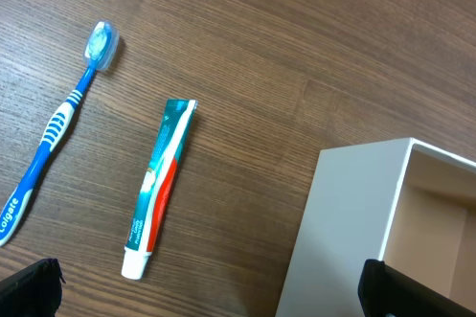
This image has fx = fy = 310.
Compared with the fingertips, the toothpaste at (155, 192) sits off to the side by 1.7 inches to the left.
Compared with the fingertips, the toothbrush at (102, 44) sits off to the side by 3.2 inches to the left.
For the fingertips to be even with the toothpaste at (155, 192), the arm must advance 5.1 inches.
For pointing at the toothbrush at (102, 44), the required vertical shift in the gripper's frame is up.
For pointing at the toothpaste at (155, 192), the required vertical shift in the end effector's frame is down.
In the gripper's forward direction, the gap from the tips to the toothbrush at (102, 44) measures 6.9 inches.
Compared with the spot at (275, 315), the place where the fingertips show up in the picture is higher.
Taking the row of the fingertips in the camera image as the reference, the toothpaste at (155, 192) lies above it.
